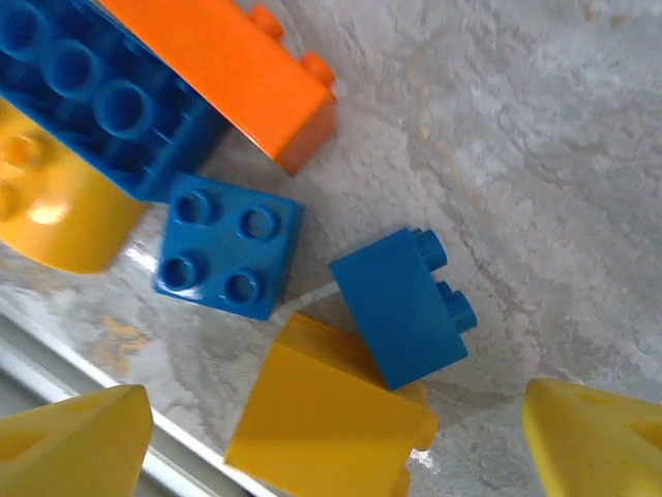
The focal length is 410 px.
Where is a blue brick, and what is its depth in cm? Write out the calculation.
Location: (410, 316)
Opposite edges: (378, 241), (439, 369)
Size in the image = √((439 - 378)² + (369 - 241)²) = 142 px
True size ≈ 3.1 cm
Depth = focal length × true size / size in the image = 410 × 3.1 / 142 = 9.0 cm
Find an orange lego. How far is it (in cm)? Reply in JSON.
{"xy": [229, 54], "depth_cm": 8.6}
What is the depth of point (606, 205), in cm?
11.3
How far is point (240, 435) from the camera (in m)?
0.089
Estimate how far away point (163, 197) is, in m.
0.105
